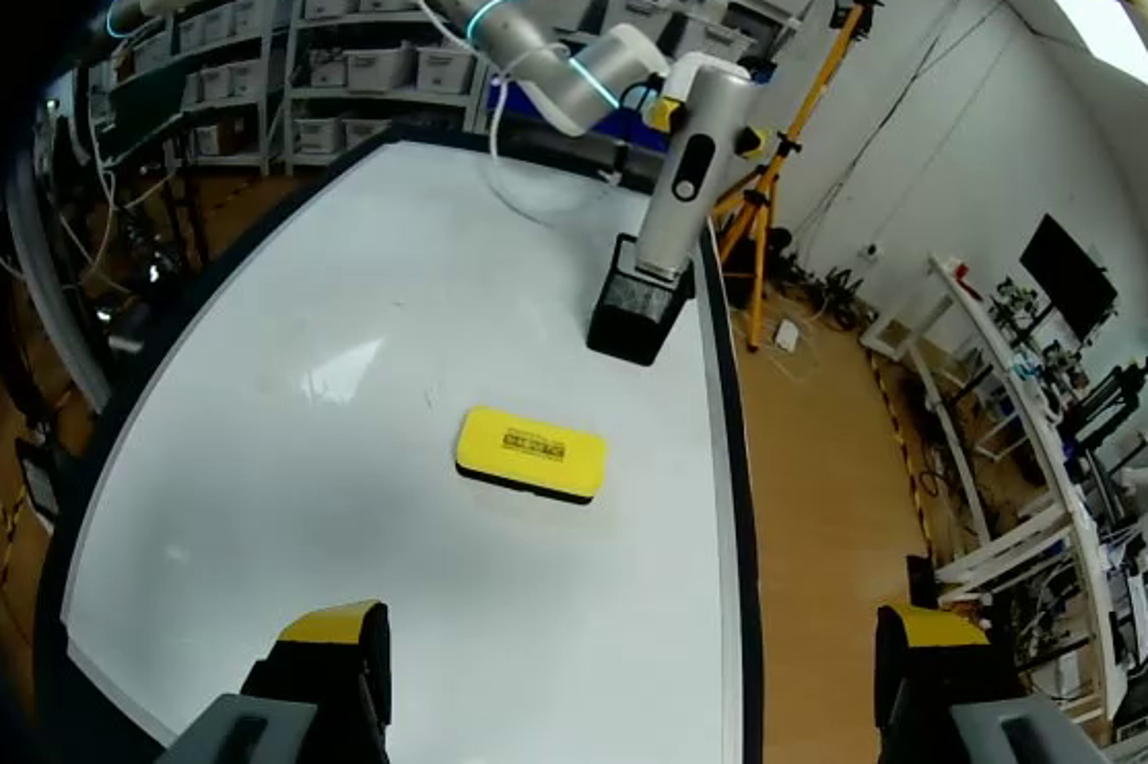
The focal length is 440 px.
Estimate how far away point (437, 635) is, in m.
0.235
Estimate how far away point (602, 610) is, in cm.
28.4
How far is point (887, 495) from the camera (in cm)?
166.6
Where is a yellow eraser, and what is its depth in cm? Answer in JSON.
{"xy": [505, 449], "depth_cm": 30.4}
